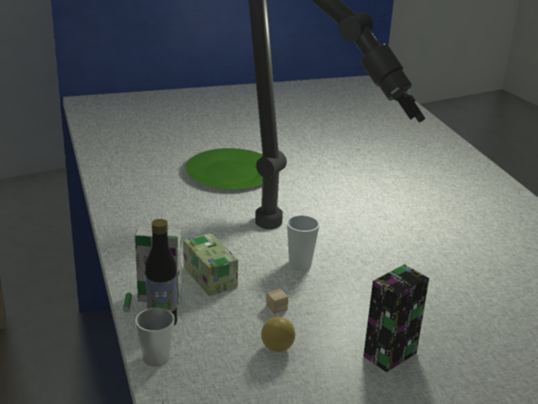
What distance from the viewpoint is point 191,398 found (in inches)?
55.34

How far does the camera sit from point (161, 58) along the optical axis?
8.820 feet

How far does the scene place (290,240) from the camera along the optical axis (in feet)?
5.744

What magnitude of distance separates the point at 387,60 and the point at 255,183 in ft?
2.053

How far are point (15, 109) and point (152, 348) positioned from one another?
108.74 inches

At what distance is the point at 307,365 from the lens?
1.497 meters

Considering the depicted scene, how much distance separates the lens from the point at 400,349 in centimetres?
148.9

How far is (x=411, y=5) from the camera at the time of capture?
15.784 ft

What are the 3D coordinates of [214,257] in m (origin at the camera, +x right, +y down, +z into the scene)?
(-0.116, 0.119, 1.679)

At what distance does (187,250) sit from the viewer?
172.8 centimetres

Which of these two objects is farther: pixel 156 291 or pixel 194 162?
pixel 194 162

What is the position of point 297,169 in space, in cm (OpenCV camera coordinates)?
(8.0, -9.2, 223.6)

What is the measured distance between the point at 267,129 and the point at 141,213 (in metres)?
0.403

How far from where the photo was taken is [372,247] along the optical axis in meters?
1.885

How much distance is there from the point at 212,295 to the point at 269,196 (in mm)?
331

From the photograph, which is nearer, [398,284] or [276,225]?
[398,284]

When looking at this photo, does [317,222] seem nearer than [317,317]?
No
